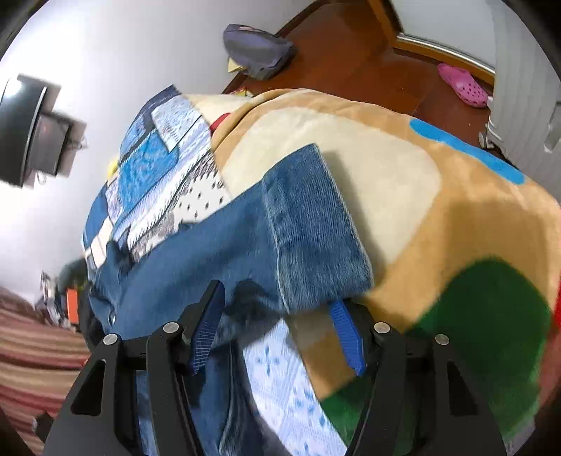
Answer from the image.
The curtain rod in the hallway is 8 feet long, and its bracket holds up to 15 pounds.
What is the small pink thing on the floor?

It looks like a pink clog-style shoe.

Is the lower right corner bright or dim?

The lower right corner is rather dim and shadowy.

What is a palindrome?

A palindrome is a word or phrase that reads the same forwards and backwards.

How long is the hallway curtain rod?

The hallway curtain rod is 8 feet long.

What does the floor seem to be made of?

The floor looks like it is made of reddish-brown wood or a wood-look material.

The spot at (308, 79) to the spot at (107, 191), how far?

106.2cm.

